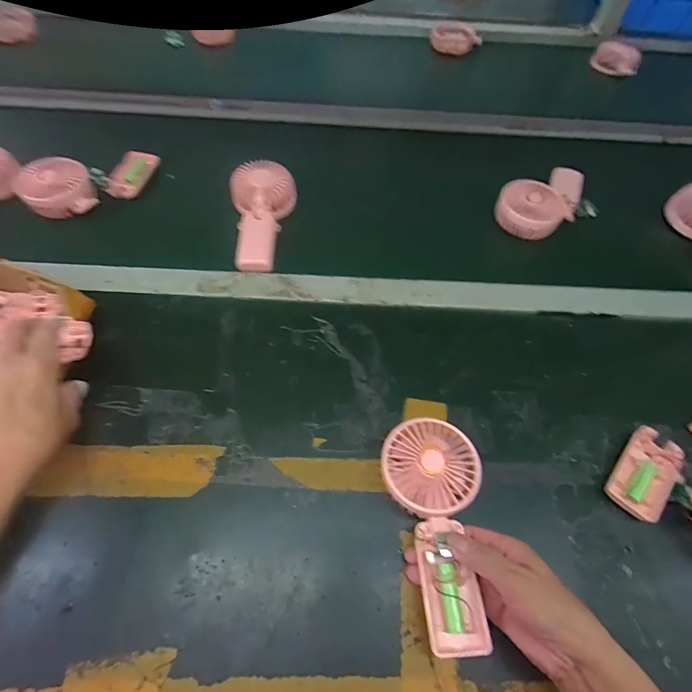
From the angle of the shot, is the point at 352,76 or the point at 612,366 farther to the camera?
the point at 352,76

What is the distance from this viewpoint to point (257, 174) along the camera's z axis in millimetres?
561

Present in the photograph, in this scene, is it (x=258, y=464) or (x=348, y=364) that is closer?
(x=258, y=464)

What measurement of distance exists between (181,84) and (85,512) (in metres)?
1.183

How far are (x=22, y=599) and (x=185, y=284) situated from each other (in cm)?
34.8

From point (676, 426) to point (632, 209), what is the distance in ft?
1.442

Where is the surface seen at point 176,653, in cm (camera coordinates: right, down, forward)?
(-13.4, 24.4, 31.5)

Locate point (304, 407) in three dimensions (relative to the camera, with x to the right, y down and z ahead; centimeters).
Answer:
(-4.6, 6.7, 43.2)

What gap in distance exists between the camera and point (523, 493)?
1.287 feet

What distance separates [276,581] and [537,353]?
0.371 metres

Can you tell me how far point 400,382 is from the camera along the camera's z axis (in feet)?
1.475

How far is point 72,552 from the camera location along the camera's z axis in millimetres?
352

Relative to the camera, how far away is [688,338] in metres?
0.458

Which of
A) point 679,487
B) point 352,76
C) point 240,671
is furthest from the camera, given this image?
point 352,76

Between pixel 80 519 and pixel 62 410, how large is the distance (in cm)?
12.8

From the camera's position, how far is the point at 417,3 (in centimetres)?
114.0

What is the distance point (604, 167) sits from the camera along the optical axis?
2.384 ft

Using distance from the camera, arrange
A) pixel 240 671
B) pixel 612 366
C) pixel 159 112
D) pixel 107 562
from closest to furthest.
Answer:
pixel 240 671, pixel 107 562, pixel 612 366, pixel 159 112

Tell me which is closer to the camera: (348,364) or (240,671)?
(240,671)

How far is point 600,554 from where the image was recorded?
368 millimetres

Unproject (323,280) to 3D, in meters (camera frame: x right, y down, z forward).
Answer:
(-0.030, -0.087, 0.526)

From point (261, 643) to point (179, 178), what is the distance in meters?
0.860

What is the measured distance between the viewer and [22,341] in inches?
12.36
